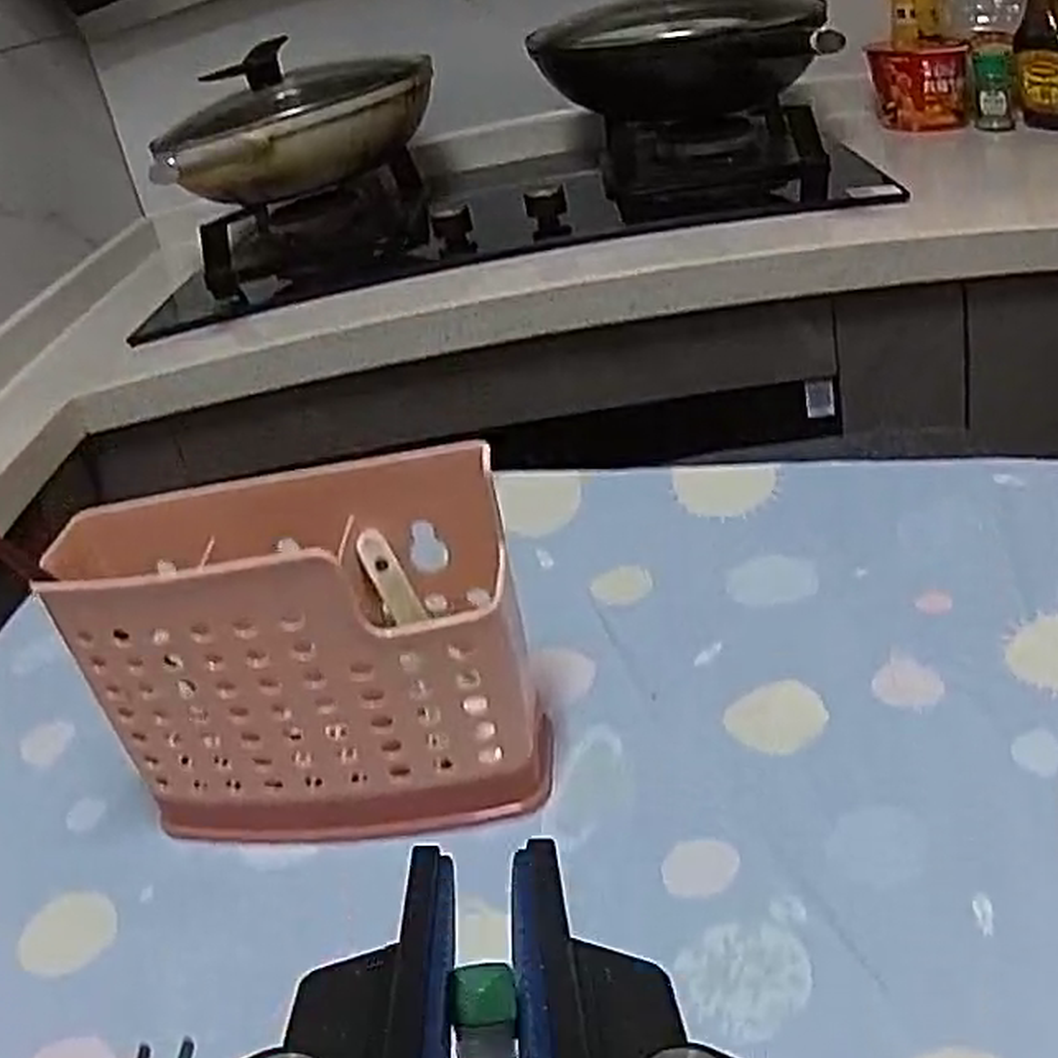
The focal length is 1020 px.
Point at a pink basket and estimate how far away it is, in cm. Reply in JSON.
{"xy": [218, 611], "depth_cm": 37.1}
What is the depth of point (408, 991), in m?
0.091
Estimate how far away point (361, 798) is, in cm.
43.0
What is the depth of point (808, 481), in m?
0.574
